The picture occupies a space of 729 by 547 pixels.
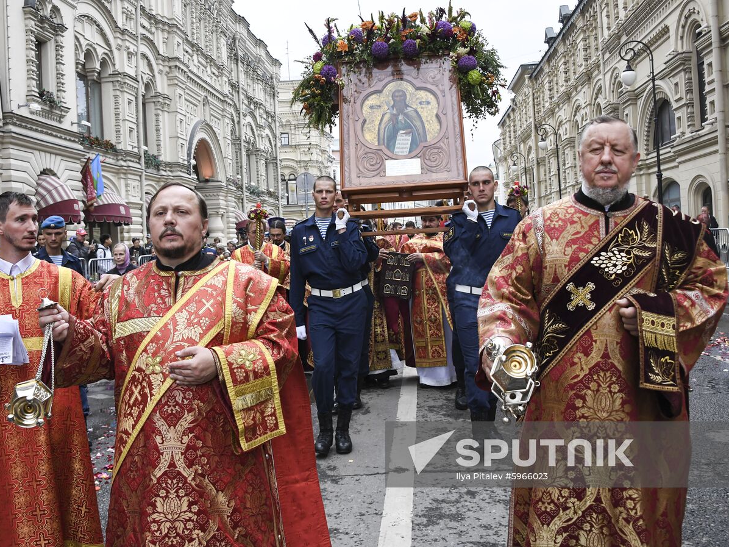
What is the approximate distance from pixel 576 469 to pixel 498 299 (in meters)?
0.75

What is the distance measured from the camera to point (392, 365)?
8272 millimetres

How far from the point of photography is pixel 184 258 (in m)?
2.79

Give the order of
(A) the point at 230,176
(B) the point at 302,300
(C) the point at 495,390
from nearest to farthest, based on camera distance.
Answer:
1. (C) the point at 495,390
2. (B) the point at 302,300
3. (A) the point at 230,176

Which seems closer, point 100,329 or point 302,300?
point 100,329

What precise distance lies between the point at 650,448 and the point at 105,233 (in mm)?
25285

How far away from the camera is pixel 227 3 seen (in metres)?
41.5

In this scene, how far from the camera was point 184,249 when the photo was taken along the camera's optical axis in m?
2.73

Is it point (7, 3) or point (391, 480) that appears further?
point (7, 3)

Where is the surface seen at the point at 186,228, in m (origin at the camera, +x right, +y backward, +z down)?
(-0.76, -2.74, -0.19)

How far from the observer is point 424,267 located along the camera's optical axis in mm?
8059

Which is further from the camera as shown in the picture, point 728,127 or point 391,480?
point 728,127

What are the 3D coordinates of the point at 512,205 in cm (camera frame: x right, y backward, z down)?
(199, -876, -92)

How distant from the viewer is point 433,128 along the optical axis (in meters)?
6.00

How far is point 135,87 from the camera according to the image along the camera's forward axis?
2683cm

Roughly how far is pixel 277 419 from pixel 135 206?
84.5 ft

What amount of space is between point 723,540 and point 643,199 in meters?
2.02

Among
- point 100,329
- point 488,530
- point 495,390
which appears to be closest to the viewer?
point 495,390

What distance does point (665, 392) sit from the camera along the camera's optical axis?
2528mm

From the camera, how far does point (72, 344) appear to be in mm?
2751

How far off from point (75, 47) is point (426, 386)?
20.5m

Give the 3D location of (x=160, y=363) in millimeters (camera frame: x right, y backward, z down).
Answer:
(-818, -2582, 361)

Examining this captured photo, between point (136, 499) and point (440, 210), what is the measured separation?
423 centimetres
